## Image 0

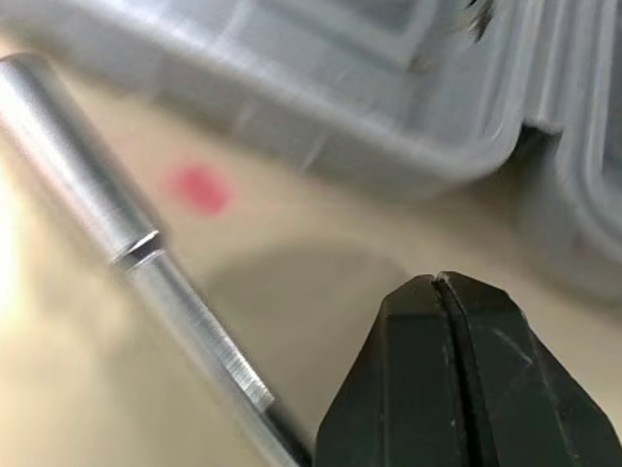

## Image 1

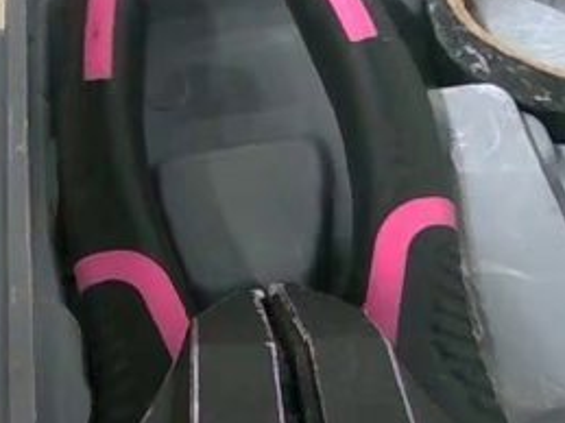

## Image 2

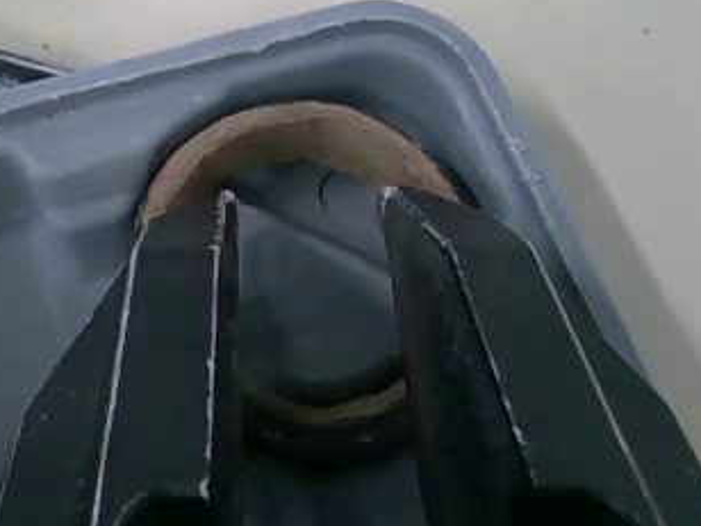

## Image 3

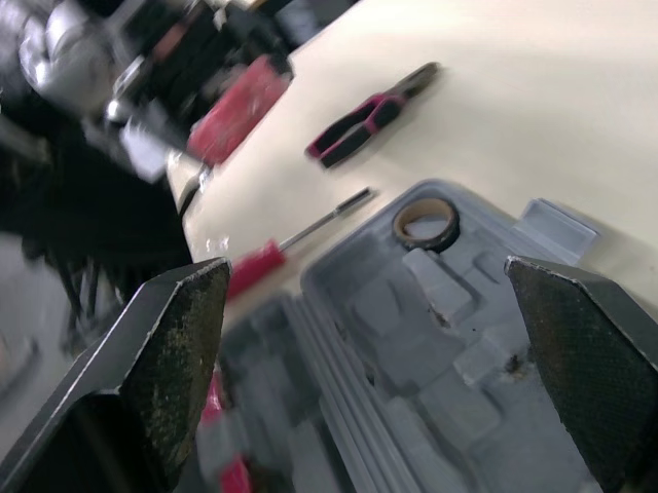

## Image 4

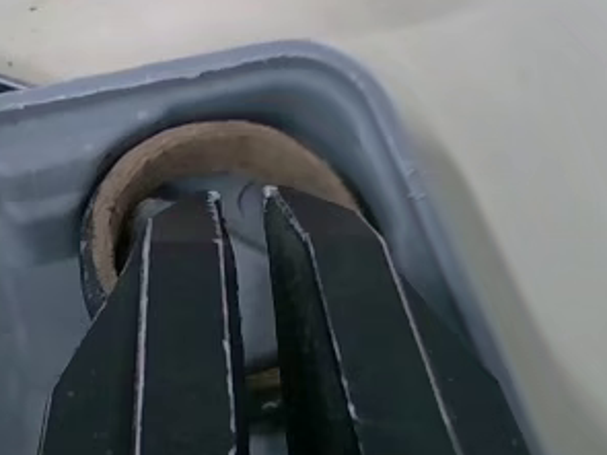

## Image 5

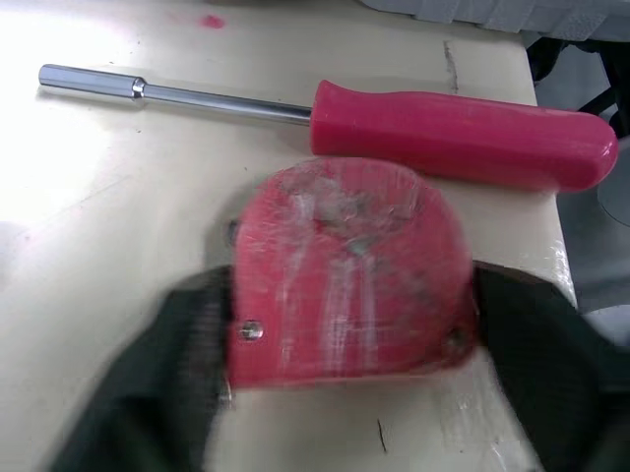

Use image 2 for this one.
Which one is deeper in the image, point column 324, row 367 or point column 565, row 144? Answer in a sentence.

Point column 565, row 144 is further.

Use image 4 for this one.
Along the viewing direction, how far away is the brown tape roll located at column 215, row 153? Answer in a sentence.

I'd estimate 115 millimetres.

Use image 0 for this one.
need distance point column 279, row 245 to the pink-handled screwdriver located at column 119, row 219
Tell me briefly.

23 millimetres

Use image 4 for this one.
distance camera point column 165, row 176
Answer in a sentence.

I'd estimate 115 millimetres.

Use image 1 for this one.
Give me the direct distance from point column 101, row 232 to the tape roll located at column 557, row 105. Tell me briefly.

Around 70 millimetres, point to point.

